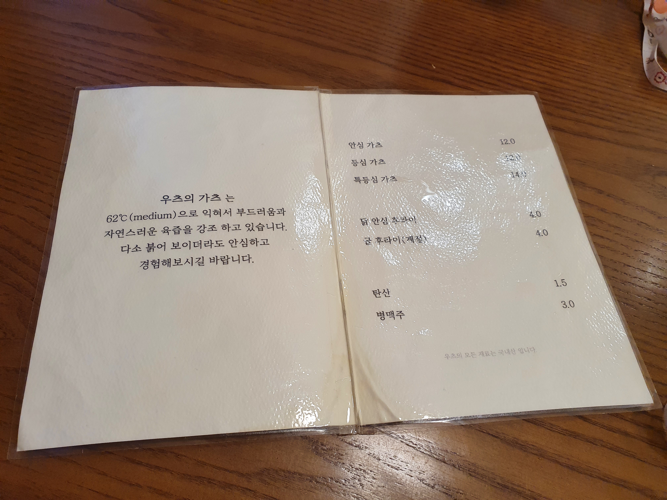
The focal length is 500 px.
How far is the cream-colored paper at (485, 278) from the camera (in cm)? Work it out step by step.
Endpoints: (348, 350), (637, 350)
Real size: about 16.6 cm
Apparent size = 637 - 348 = 289 px
Distance = focal length * real size / apparent size = 500 * 16.6 / 289 = 28.7 cm
